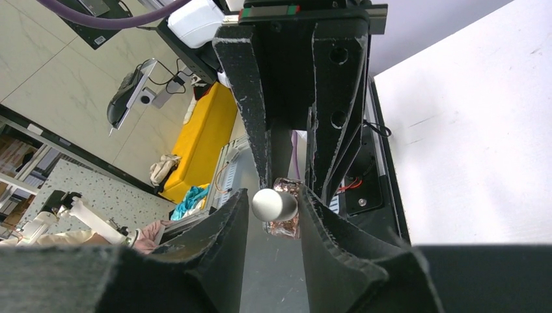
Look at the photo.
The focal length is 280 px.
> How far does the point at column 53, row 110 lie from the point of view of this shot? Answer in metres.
2.044
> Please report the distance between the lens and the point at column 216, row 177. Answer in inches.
36.6
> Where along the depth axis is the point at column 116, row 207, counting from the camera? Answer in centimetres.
223.4
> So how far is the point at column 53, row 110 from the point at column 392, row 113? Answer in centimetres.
239.5
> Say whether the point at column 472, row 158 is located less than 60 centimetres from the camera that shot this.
Yes
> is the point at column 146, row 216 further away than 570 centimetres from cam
No
